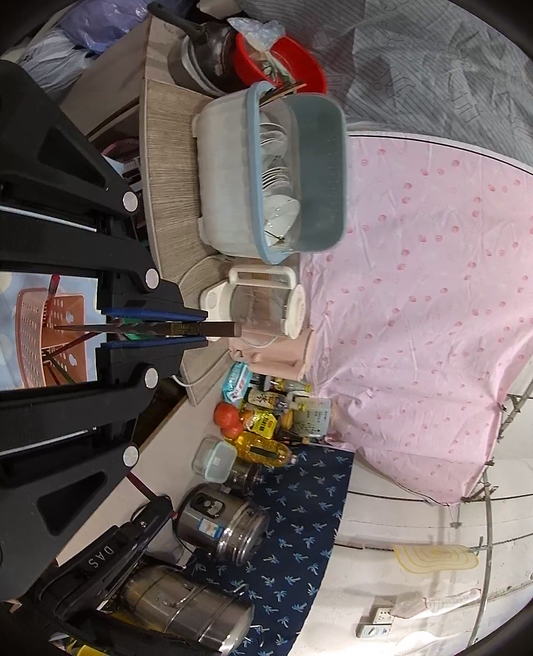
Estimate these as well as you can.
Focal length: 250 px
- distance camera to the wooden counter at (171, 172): 41.0 cm.
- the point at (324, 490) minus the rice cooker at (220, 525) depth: 34.5 cm.
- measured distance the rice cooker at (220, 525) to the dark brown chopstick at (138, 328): 74.8 cm.
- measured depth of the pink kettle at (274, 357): 70.7 cm.
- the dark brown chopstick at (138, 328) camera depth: 11.0 cm.
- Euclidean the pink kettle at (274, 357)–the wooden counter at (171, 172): 53.6 cm.
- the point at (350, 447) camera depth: 107.5 cm.
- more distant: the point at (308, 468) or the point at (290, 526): The point at (308, 468).
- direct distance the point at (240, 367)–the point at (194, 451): 32.4 cm.
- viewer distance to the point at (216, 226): 49.3 cm.
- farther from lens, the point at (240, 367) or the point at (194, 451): The point at (240, 367).
